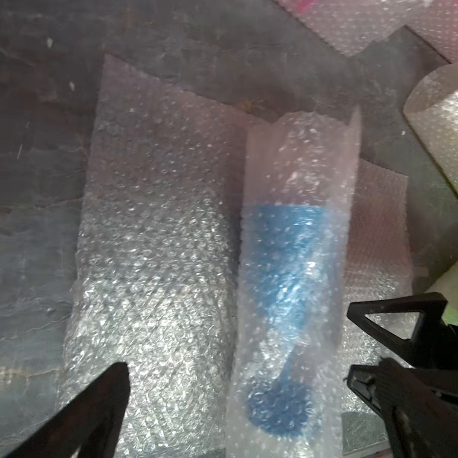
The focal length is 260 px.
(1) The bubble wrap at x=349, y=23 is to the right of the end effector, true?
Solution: Yep.
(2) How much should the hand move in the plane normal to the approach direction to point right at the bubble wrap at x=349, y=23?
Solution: 10.0 cm to the right, 14.5 cm up.
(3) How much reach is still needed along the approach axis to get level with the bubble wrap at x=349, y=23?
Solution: Around 26.7 cm.
